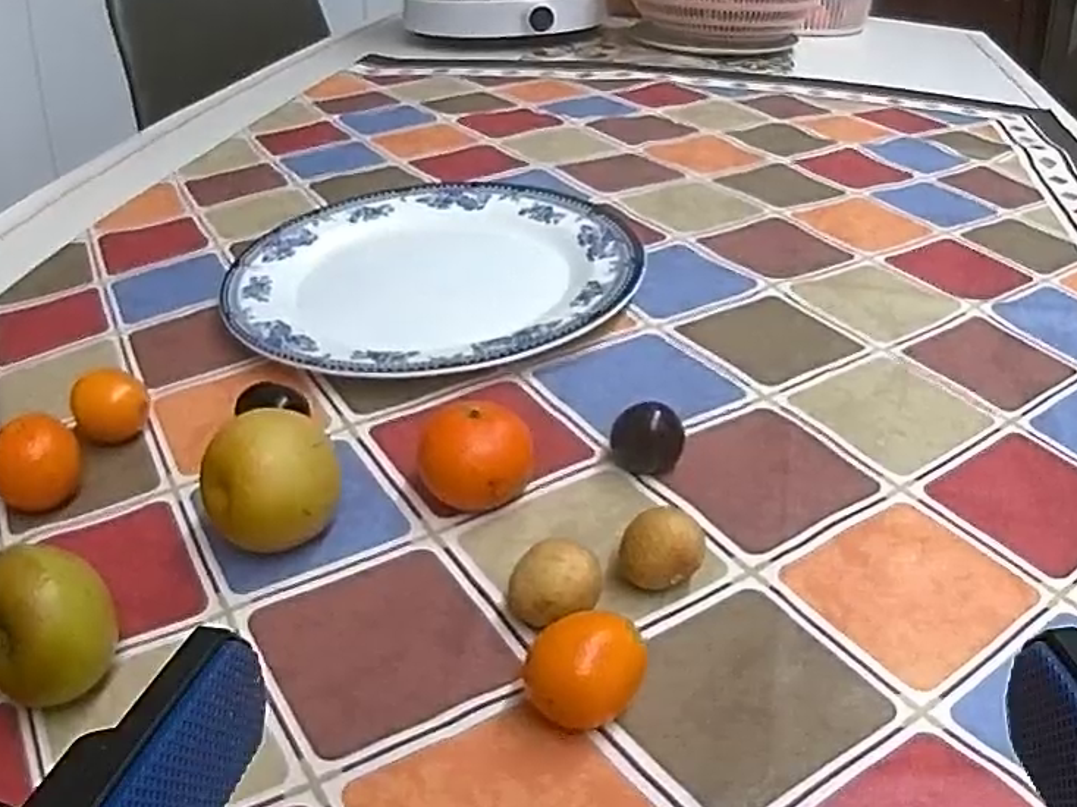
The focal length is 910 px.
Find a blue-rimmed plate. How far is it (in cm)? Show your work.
Position in the image: (448, 278)
Endpoints: (220, 310), (640, 250)
Apparent size = sqrt((640 - 220)^2 + (310 - 250)^2) = 424 px
Real size: about 21.6 cm
Distance = focal length * real size / apparent size = 910 * 21.6 / 424 = 46.4 cm
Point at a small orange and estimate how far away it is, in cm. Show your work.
Position in the image: (587, 662)
Endpoints: (534, 643), (634, 693)
Apparent size = sqrt((634 - 534)^2 + (693 - 643)^2) = 112 px
Real size: about 3.0 cm
Distance = focal length * real size / apparent size = 910 * 3.0 / 112 = 24.4 cm
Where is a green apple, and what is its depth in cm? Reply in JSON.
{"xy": [40, 615], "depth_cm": 20.5}
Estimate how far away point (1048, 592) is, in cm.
28.1
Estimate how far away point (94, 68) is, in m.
1.20
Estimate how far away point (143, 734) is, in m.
0.08
